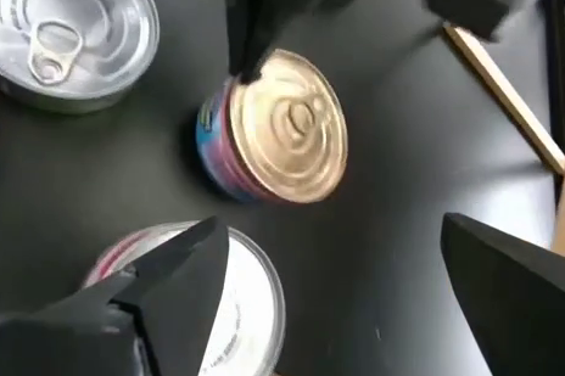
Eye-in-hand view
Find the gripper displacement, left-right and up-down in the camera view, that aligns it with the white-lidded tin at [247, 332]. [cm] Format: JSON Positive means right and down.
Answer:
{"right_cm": -3.1, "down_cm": 7.8}
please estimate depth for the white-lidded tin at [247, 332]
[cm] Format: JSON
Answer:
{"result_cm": 18.0}
